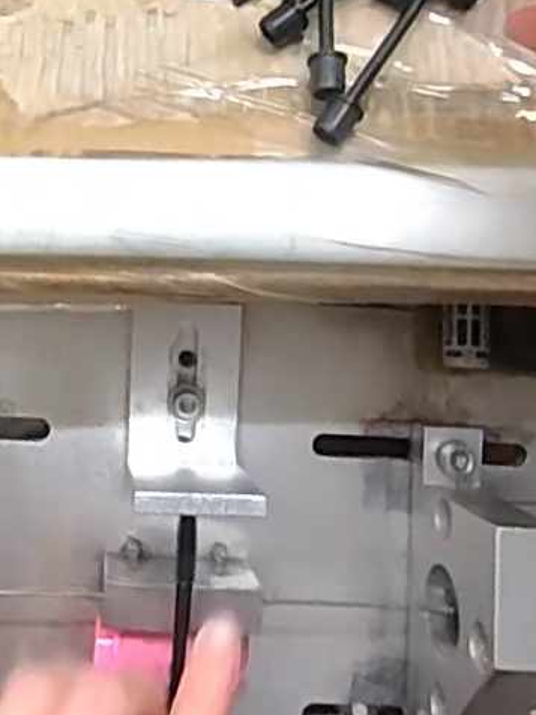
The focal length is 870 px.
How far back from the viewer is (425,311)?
12.65 inches

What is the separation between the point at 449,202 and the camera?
227 mm

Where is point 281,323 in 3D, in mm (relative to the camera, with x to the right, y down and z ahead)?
(5, -12, 314)

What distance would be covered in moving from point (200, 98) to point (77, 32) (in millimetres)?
43

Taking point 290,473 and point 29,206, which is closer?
point 29,206

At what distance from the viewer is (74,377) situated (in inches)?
11.83

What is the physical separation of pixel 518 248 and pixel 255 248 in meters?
0.07

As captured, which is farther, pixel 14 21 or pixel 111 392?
pixel 111 392

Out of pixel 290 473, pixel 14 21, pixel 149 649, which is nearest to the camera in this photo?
pixel 14 21

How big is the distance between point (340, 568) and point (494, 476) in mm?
63

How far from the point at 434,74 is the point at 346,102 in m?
0.04

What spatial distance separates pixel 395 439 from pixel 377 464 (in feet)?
0.04

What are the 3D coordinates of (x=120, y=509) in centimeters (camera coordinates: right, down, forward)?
(-5.1, 5.2, 30.8)

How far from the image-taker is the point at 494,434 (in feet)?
1.07

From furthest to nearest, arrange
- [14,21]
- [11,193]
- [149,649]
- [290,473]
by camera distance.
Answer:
1. [290,473]
2. [149,649]
3. [14,21]
4. [11,193]

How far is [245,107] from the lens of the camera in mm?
240

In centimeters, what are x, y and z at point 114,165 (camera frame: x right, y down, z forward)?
(-4.0, -5.0, 21.9)

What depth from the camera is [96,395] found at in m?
0.30

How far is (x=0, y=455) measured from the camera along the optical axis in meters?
0.30

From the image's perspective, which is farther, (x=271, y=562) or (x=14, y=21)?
(x=271, y=562)

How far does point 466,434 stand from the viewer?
313 mm

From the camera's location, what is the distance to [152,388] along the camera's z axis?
29.9cm
